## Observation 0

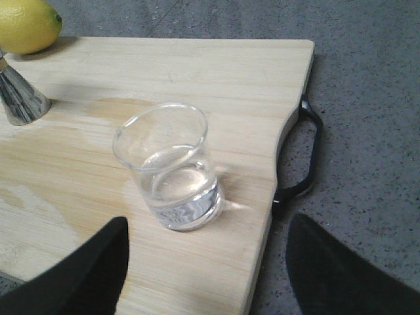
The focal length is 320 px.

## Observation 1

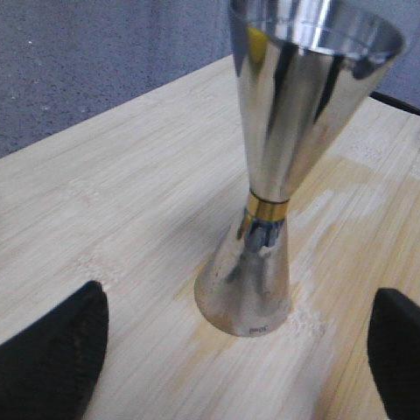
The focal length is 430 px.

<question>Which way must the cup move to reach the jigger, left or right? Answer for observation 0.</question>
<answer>Left.</answer>
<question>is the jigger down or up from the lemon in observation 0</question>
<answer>Down.</answer>
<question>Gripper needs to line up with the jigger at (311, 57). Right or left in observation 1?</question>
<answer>Right.</answer>
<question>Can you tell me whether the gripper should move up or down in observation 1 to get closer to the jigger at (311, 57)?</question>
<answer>Up.</answer>
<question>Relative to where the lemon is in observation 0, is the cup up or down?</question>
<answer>Down.</answer>
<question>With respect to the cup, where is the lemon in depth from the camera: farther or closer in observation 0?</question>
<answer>Farther.</answer>
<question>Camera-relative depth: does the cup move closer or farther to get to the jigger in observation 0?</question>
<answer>Farther.</answer>
